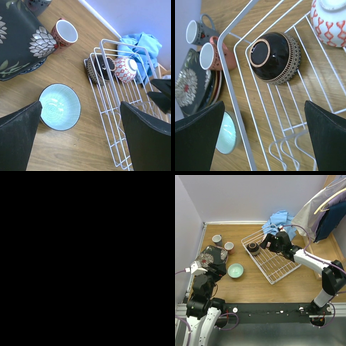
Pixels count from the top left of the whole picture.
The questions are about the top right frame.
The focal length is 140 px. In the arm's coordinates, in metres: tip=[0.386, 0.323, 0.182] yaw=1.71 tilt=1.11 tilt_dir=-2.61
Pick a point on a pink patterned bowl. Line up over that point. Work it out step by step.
Pink patterned bowl: pixel (343, 21)
Where the gripper would land: (316, 102)
Error right in the image ≈ 0.068 m
Error up in the image ≈ 0.110 m
Image right, in the arm's axes = (cos(yaw), sin(yaw)) = (cos(1.71), sin(1.71)) = (-0.139, 0.990)
Image up, in the arm's axes = (-sin(yaw), cos(yaw)) = (-0.990, -0.139)
Move = error right · image right + error up · image up = 0.068 · (-0.139, 0.990) + 0.110 · (-0.990, -0.139) = (-0.118, 0.052) m
New position = tip + move = (0.386, 0.323) + (-0.118, 0.052) = (0.268, 0.375) m
Distance to move = √((-0.118)² + 0.052²) = 0.129 m
Lined up before the move (within 0.02 m)? 0.129 ≥ 0.02, so no
